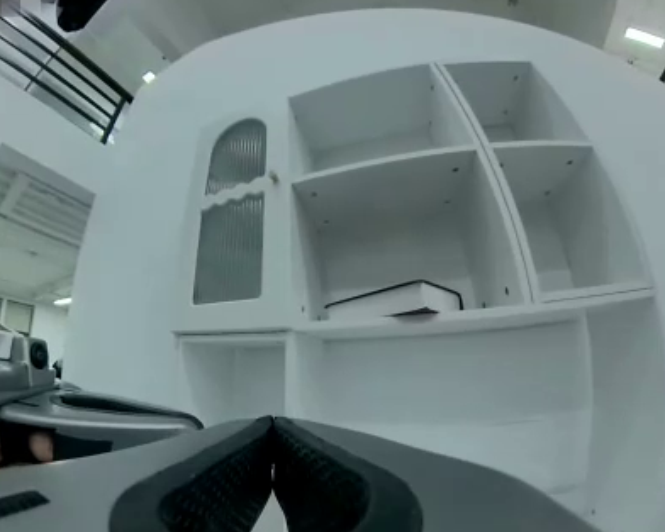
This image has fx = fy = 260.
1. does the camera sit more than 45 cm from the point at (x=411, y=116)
yes
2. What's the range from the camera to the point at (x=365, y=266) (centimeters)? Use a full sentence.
Relative to the camera, the point at (x=365, y=266) sits at a depth of 70.5 cm.
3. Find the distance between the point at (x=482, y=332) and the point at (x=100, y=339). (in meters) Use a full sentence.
The point at (x=100, y=339) lies at a distance from the point at (x=482, y=332) of about 1.493 m.
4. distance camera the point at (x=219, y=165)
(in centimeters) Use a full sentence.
The depth of the point at (x=219, y=165) is 63.6 cm.
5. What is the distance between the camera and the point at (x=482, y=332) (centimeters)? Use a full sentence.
Seen from the camera, the point at (x=482, y=332) lies at a depth of 58.9 cm.
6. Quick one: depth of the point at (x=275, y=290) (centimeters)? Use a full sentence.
The point at (x=275, y=290) lies at roughly 46.6 cm from the camera.
